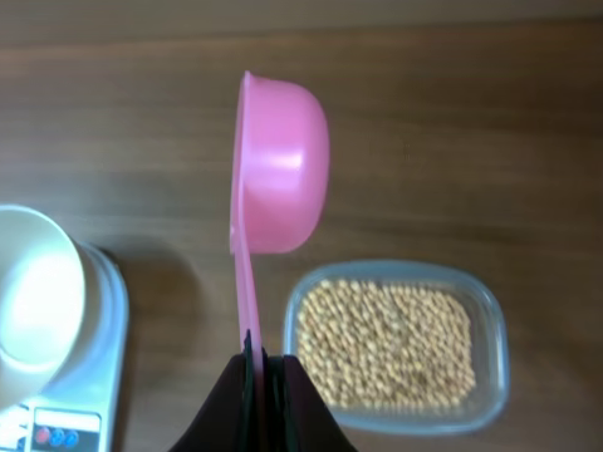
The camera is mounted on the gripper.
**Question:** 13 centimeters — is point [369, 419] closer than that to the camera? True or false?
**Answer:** False

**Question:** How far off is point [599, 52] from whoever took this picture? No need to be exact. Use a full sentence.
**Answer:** Relative to the camera, point [599, 52] sits at a depth of 45 centimeters.

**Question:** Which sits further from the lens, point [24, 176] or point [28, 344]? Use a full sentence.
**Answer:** Measured from the camera, the farther of point [28, 344] and point [24, 176] is point [24, 176].

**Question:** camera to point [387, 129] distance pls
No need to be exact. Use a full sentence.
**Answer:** The distance between the lens and point [387, 129] is 43 centimeters.

